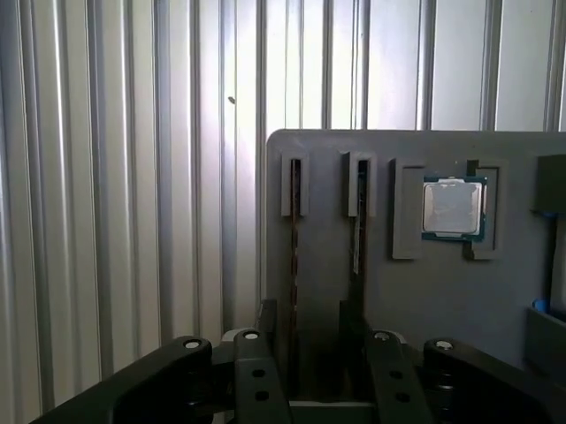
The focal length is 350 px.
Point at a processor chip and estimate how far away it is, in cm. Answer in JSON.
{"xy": [453, 200], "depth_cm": 19.9}
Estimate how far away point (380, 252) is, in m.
0.21
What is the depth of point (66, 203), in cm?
21.6
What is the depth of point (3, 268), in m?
0.22
